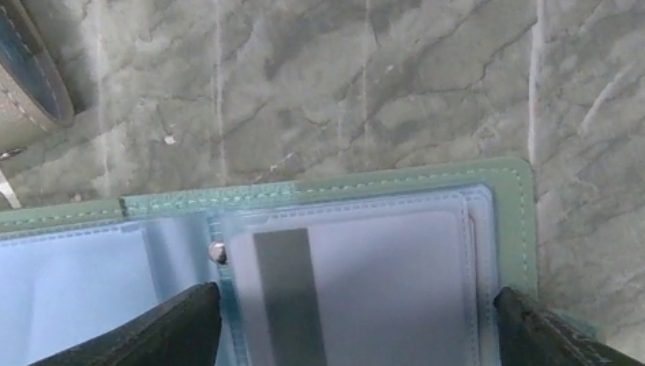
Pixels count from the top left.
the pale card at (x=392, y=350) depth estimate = 144 mm
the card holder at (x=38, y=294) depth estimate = 146 mm
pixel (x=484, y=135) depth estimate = 144 mm
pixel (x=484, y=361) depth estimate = 145 mm
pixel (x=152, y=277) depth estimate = 145 mm
